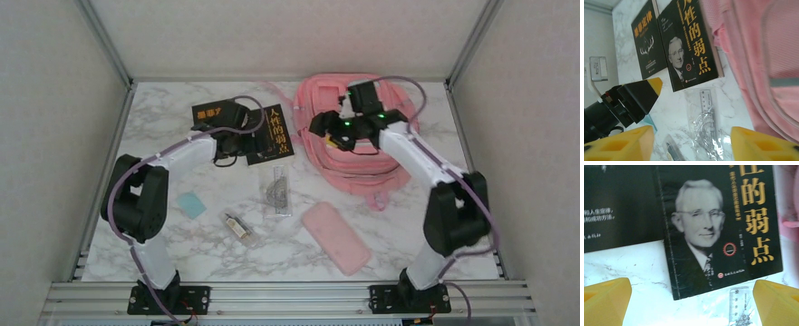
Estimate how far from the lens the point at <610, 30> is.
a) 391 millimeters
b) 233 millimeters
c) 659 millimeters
c) 659 millimeters

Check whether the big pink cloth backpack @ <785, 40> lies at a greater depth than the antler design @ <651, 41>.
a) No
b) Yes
a) No

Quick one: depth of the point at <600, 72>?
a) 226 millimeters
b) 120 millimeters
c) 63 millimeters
a) 226 millimeters

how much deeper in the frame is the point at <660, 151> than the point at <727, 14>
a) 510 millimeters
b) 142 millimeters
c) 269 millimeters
c) 269 millimeters

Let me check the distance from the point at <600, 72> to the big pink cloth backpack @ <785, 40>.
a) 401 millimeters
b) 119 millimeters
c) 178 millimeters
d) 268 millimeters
d) 268 millimeters

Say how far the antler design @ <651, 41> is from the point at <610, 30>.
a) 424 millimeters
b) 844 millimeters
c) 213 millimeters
a) 424 millimeters

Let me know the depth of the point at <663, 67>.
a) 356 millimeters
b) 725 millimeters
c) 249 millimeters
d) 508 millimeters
a) 356 millimeters

